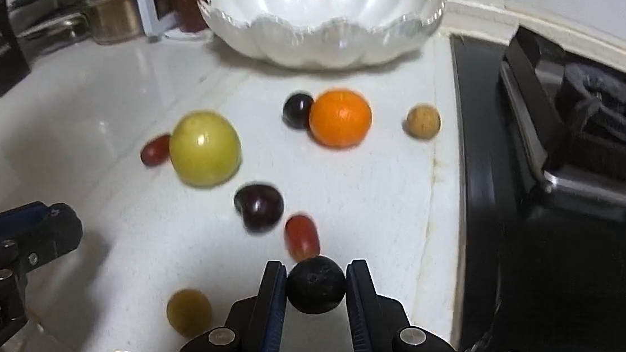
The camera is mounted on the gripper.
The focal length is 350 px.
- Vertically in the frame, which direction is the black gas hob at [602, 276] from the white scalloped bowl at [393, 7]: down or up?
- down
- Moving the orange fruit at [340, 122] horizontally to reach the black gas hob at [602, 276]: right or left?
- right
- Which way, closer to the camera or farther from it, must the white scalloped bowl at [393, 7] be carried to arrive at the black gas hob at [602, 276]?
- closer
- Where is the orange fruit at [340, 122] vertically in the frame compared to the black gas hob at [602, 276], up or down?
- up
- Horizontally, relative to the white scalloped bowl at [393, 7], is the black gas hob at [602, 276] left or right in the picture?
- right
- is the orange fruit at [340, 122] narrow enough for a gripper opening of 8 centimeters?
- yes
